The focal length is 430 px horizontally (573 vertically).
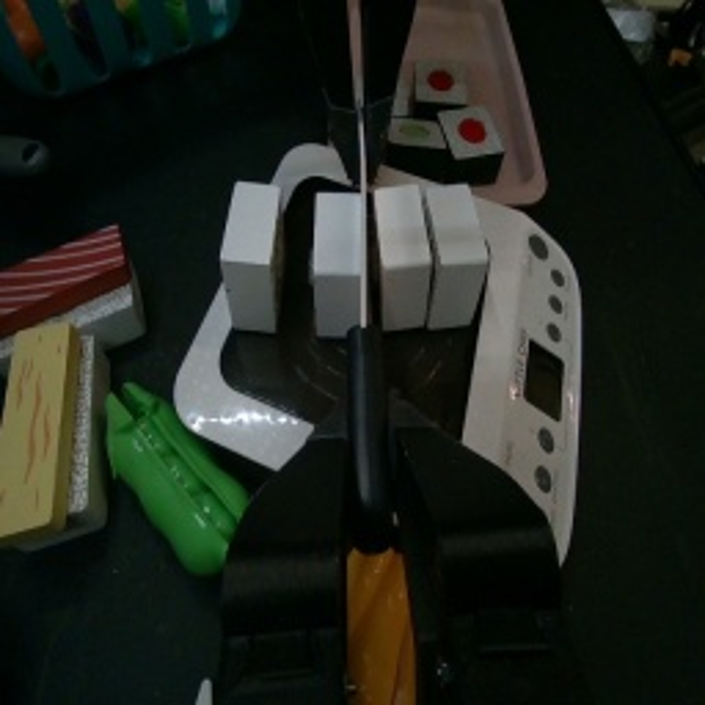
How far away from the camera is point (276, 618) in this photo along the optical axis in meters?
0.070
